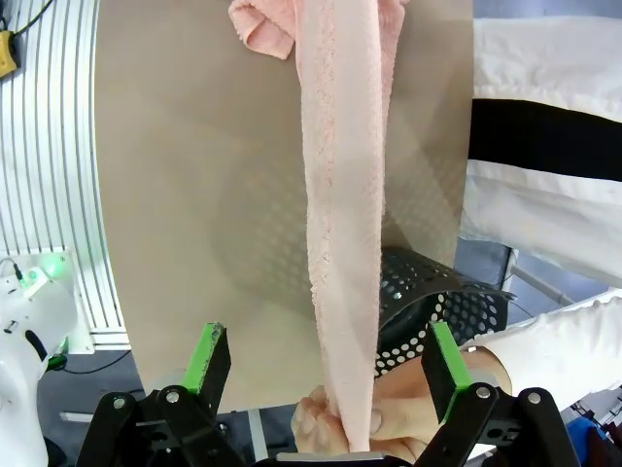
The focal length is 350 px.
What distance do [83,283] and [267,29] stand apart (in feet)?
1.895

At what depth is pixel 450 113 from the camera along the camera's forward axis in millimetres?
525

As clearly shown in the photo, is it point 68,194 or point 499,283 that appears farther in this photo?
point 499,283

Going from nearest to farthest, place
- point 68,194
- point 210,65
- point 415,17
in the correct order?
point 210,65 → point 415,17 → point 68,194

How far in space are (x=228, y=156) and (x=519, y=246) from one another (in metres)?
0.482

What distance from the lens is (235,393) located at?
61.0 cm

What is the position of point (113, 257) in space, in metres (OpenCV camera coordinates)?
(-0.301, 0.027, 0.472)

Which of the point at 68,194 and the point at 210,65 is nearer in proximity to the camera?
the point at 210,65

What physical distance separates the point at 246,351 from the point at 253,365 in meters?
0.034

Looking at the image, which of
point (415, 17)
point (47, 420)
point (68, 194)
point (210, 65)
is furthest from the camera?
point (47, 420)

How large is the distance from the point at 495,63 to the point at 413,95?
0.517ft

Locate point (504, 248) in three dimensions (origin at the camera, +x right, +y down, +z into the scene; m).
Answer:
(1.111, 0.052, 1.818)

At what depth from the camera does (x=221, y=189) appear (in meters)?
0.483

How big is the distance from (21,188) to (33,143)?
92 mm

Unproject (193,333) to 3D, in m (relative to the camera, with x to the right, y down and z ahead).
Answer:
(-0.196, 0.155, 0.547)

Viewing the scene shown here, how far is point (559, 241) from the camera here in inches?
16.60

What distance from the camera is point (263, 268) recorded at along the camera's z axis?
53.8 cm

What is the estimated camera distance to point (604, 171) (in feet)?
1.048

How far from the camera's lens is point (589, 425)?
5.301ft

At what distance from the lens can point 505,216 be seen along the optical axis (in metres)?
0.519

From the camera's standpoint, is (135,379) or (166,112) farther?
(135,379)

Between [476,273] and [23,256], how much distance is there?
1.981 m

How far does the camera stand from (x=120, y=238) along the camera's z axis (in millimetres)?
467
